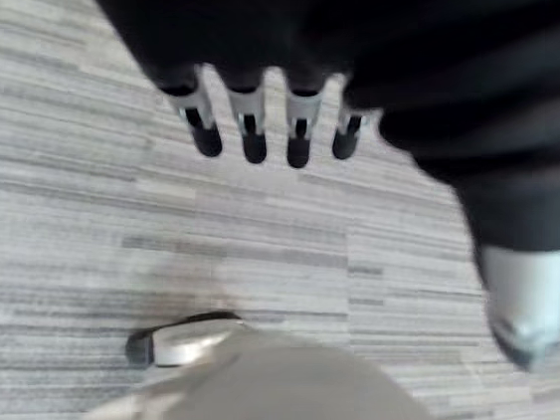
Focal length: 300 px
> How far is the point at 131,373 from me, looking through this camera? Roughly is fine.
roughly 20 inches
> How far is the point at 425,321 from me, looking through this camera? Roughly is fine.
roughly 29 inches
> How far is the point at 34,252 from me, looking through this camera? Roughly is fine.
roughly 21 inches
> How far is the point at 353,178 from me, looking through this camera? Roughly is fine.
roughly 32 inches
